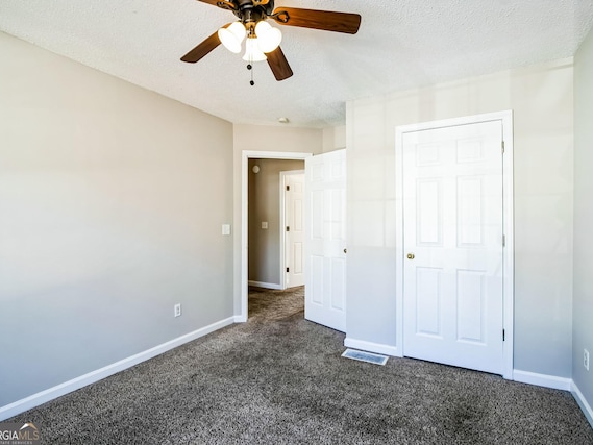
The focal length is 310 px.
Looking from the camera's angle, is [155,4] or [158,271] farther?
[158,271]

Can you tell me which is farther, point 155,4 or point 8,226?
point 8,226

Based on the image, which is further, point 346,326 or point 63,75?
point 346,326

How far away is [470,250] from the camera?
2.47 metres

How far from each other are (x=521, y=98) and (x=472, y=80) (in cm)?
39

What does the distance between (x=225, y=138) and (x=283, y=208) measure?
1.97m

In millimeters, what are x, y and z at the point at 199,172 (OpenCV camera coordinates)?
(-1026, -533, 3322)

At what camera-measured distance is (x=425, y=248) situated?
264 cm

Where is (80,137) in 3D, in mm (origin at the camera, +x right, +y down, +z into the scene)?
(-1602, -637, 2355)

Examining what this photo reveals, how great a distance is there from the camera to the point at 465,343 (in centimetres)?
250

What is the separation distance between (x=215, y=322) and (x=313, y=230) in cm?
154

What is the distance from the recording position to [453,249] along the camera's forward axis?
253 centimetres

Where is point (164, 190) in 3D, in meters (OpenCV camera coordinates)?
(-1.25, -0.31, 2.96)

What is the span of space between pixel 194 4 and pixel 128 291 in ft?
7.20

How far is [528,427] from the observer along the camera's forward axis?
1770mm

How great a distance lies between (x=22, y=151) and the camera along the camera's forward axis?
207 cm

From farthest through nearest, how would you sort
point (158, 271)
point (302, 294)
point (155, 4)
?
point (302, 294) → point (158, 271) → point (155, 4)

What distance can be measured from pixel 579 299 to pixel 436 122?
1.65 metres

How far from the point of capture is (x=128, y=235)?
2.67m

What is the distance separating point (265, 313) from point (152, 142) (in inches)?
97.1

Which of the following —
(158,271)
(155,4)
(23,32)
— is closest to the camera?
(155,4)

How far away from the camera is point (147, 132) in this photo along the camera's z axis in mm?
2814

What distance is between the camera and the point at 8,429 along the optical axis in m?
1.88
